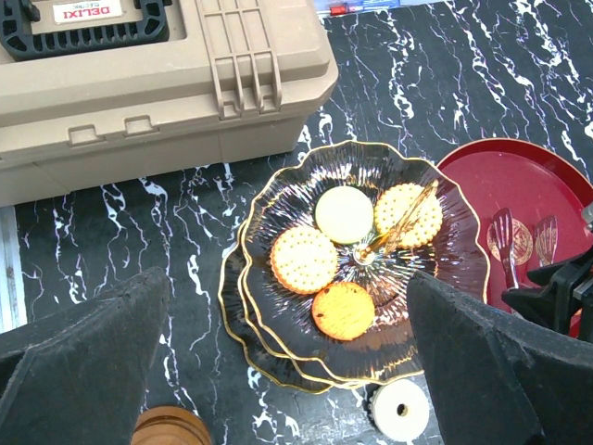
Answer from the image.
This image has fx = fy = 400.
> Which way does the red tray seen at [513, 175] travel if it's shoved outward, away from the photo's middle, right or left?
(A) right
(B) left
(A)
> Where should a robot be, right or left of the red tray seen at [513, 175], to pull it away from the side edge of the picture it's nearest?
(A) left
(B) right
(A)
